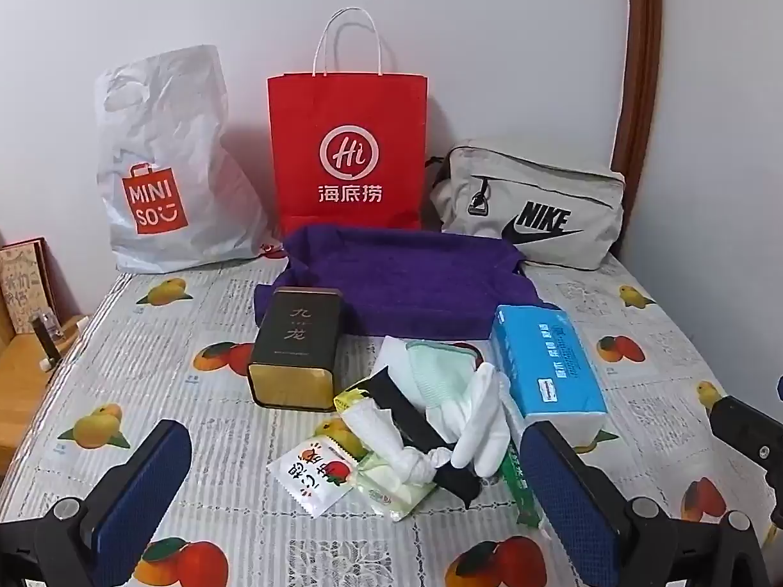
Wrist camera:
Question: When the grey Nike pouch is dragged toward the photo's centre, which side of it trails, left or right?
Answer: right

Question: To make 'the blue tissue pack is ___ the camera than the grey Nike pouch' true, which would you put in the blank, farther from or closer to?
Answer: closer to

Question: Treated as a south-up map, would the blue tissue pack lie to the south of the grey Nike pouch?
Answer: no

Question: If x were measured leftward from the right edge, which of the grey Nike pouch and the image centre would have the higher x, the object or the centre?
Answer: the centre

